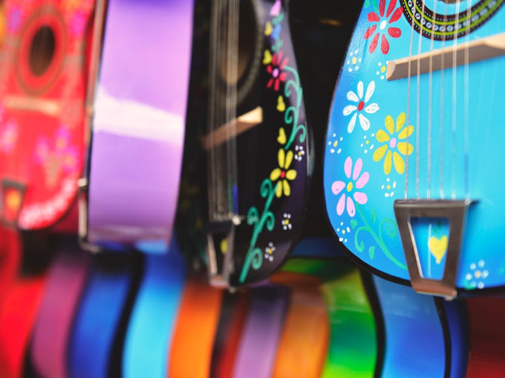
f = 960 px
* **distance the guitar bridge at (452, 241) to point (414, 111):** 3.7 inches
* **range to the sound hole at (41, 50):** 39.5 inches
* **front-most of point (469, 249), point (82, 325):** Point (469, 249)
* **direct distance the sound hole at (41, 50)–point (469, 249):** 22.6 inches
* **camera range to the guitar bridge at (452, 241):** 23.7 inches
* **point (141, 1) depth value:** 33.8 inches
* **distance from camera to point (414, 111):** 25.1 inches
